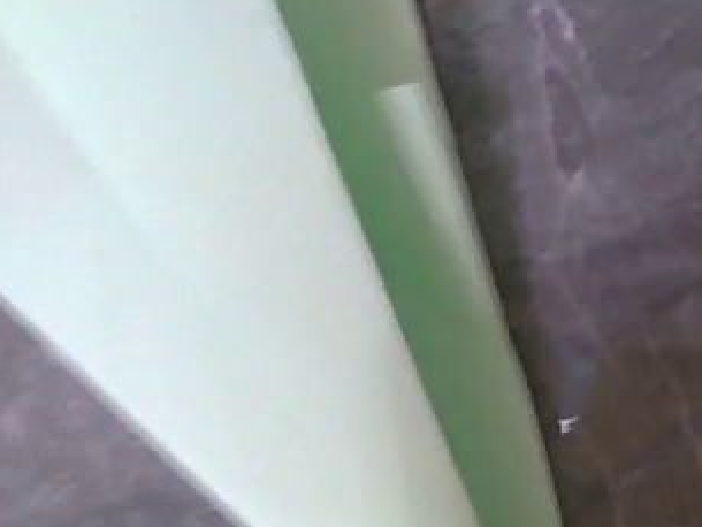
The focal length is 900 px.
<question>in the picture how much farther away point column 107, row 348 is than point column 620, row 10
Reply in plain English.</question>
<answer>The depth of point column 107, row 348 minus the depth of point column 620, row 10 comes out to 2.3 inches.</answer>
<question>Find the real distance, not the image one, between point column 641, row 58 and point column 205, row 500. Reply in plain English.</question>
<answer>The vector from point column 641, row 58 to point column 205, row 500 has a length of 3.4 inches.</answer>
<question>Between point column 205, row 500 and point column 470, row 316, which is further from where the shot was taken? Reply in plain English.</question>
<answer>In this photo, of point column 470, row 316 and point column 205, row 500, the more distant one is point column 205, row 500.</answer>
